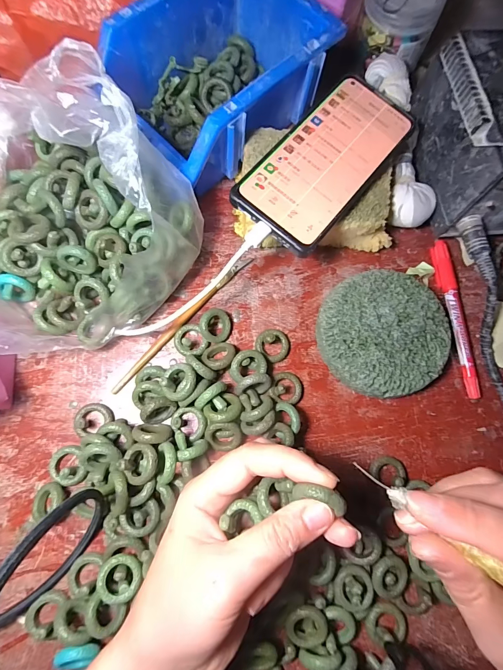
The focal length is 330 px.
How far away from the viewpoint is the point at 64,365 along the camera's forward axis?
26.3cm

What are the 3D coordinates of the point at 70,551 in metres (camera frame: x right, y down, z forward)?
(-0.129, 0.154, 0.235)

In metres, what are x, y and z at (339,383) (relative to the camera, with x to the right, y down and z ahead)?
(0.073, 0.040, 0.273)

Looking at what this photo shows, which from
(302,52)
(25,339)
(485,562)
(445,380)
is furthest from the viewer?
(445,380)

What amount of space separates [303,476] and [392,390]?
0.411 ft

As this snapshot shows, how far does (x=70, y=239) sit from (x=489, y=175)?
0.31 meters

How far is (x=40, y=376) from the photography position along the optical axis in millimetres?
260

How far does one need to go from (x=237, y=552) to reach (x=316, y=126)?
296 millimetres

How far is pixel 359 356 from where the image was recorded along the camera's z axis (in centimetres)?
25.7

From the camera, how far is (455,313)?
28.4 cm

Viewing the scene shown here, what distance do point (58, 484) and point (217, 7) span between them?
0.41m

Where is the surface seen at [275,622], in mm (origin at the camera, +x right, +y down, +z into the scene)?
(16, 190, 218)

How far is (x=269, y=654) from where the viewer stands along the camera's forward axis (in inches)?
8.24

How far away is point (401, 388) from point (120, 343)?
227 millimetres

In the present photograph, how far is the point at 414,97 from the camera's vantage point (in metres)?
0.30

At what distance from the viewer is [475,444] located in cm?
27.0

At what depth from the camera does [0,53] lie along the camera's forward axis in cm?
24.4

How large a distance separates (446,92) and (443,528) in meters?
0.32

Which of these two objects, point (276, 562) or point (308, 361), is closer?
point (276, 562)

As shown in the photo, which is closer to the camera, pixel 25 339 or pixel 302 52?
pixel 25 339

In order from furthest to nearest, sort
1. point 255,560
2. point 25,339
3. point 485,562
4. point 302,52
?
1. point 302,52
2. point 25,339
3. point 255,560
4. point 485,562

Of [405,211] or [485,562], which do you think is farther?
[405,211]

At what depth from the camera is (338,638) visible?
0.750 feet
